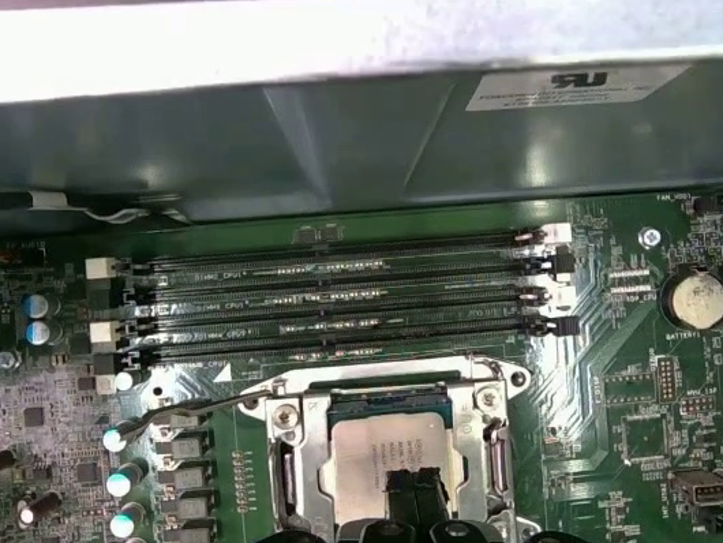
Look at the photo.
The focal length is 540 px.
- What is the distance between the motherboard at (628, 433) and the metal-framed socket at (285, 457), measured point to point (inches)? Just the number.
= 4.8
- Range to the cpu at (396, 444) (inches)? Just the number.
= 7.2
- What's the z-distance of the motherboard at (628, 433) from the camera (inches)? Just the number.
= 7.5
